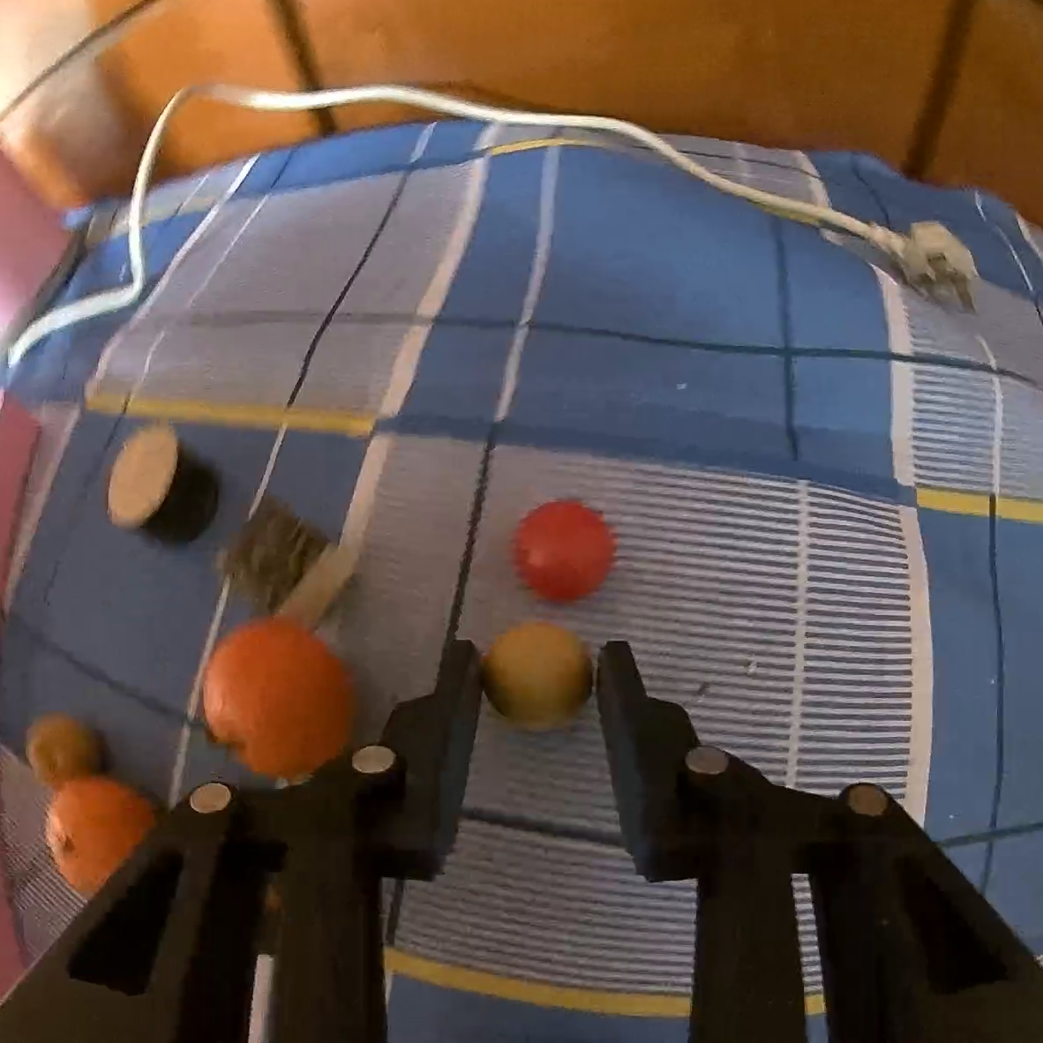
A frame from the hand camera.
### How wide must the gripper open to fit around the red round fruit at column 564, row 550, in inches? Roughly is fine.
1 in

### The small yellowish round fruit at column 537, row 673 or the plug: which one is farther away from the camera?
The plug

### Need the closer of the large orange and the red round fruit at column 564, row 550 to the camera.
The large orange

